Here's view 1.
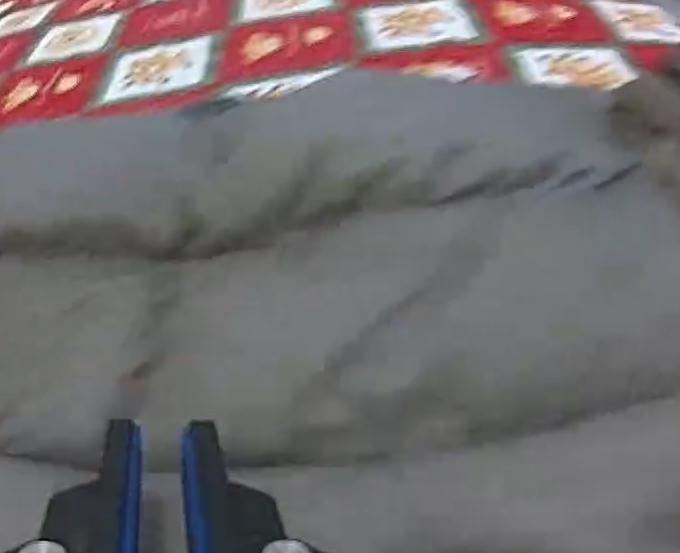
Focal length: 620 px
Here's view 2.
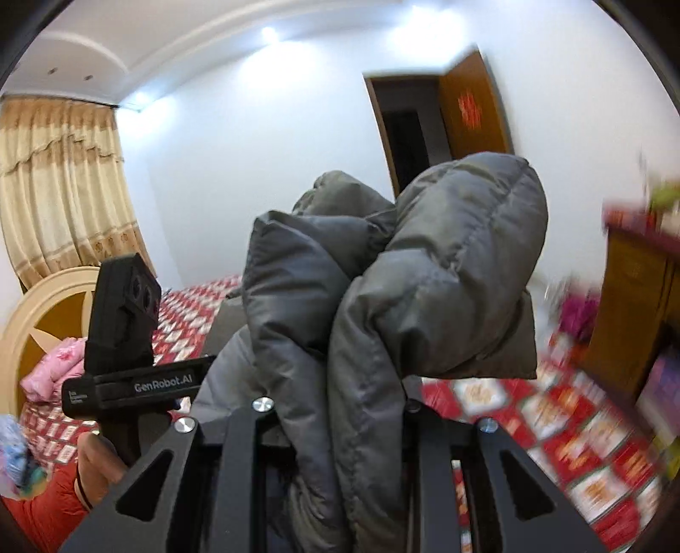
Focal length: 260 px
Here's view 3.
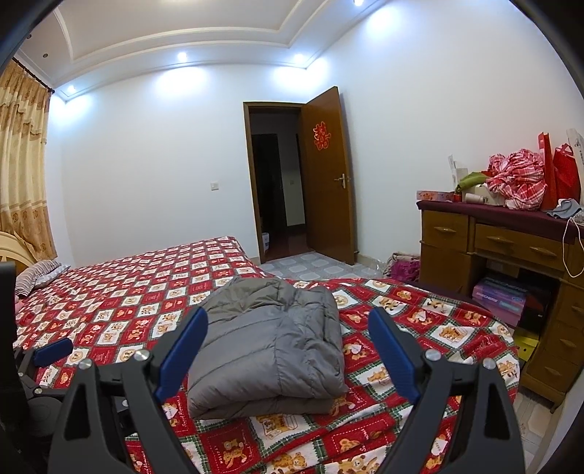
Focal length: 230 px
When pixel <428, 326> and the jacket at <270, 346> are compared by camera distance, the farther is pixel <428, 326>.
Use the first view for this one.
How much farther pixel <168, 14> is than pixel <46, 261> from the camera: twenty-six centimetres.
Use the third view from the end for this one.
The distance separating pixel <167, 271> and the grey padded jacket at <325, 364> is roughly seven centimetres.
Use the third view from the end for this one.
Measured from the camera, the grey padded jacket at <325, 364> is seventeen centimetres away.
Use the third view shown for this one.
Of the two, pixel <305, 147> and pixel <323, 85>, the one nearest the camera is pixel <323, 85>.
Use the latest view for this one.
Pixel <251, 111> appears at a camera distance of two hundred forty-seven centimetres.
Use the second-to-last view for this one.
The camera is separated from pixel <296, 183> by two hundred twenty centimetres.
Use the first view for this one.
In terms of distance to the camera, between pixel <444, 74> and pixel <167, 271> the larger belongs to pixel <444, 74>.
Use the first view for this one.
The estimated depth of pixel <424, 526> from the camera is fourteen centimetres.
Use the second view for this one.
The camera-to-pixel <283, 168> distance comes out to two hundred fourteen centimetres.
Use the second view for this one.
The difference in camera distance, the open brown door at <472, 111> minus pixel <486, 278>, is one hundred fifty-eight centimetres.
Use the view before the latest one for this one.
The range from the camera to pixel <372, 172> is two hundred eighteen centimetres.
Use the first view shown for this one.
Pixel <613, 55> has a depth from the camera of thirty-four centimetres.
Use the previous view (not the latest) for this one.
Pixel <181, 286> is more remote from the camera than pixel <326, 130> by forty-five centimetres.
